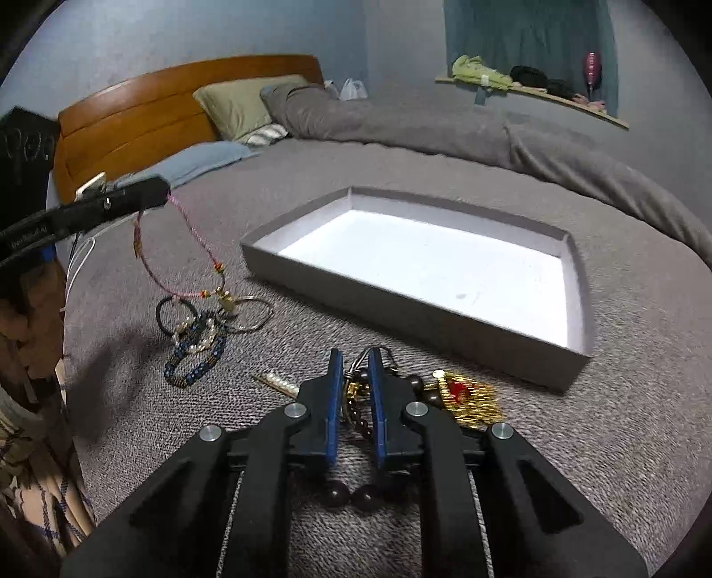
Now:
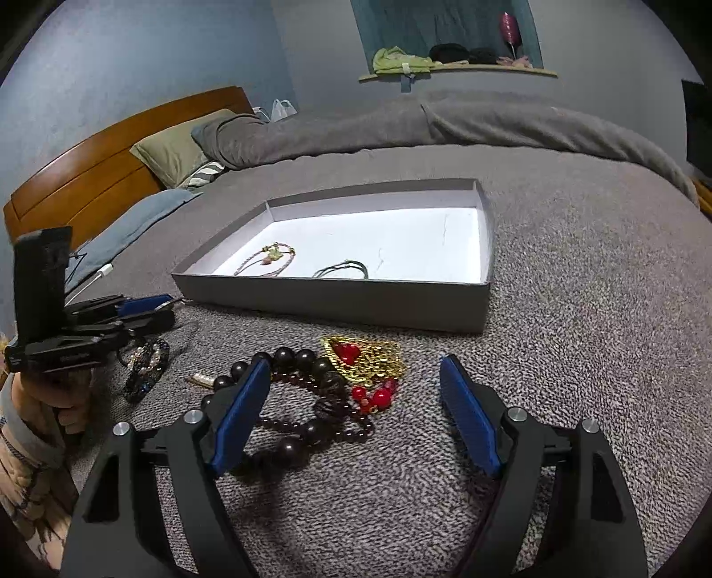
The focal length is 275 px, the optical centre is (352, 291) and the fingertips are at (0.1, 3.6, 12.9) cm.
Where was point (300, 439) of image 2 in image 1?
[407, 474]
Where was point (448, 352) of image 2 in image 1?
[539, 407]
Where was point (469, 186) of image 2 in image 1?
[559, 236]
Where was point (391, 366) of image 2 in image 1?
[496, 412]
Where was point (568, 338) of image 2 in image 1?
[623, 413]
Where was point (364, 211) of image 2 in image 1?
[451, 228]
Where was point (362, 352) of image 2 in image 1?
[472, 394]
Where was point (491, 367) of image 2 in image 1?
[569, 428]
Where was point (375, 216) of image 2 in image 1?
[462, 237]
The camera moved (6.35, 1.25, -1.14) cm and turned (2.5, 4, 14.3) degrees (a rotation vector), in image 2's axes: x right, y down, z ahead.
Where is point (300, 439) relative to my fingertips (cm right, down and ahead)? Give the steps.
Match in image 1: (407, 474)
Lens distortion: too large to triangulate
Depth ≈ 11.4 cm
Right of the camera ≈ -2.5 cm
Down from the camera ≈ 6.9 cm
From the fingertips = (right, down, depth) - fingertips = (-2.5, 6.9, 11.4) - (0.1, 3.6, 12.9) = (-2.6, 3.3, -1.5) cm
Is that point where the fingertips would close? no
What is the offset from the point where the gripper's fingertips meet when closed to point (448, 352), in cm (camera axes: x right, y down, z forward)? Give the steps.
Match in image 1: (539, 407)
Lens distortion: too large to triangulate
Depth ≈ 14.1 cm
Right of the camera ≈ 5.2 cm
Down from the camera ≈ 3.4 cm
From the fingertips = (right, down, depth) - fingertips = (5.2, 3.4, 14.1) - (0.1, 3.6, 12.9) = (5.1, -0.2, 1.2) cm
Is that point where the fingertips would close? no
